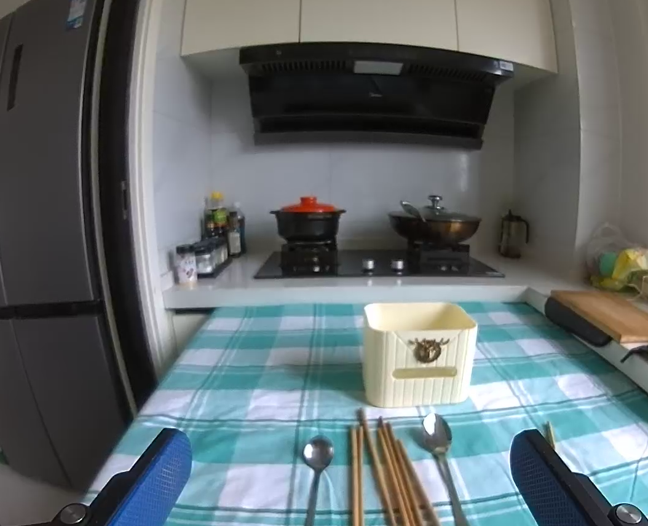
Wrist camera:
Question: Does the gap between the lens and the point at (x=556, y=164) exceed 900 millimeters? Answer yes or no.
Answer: Yes.

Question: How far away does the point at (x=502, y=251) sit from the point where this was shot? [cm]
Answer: 143.6 centimeters.

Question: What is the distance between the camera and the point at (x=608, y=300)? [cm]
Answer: 77.5 centimeters.

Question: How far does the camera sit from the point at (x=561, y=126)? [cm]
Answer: 107.8 centimeters.

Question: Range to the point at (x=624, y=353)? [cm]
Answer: 53.7 centimeters.

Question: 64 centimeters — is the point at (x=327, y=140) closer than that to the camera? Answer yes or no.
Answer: No.

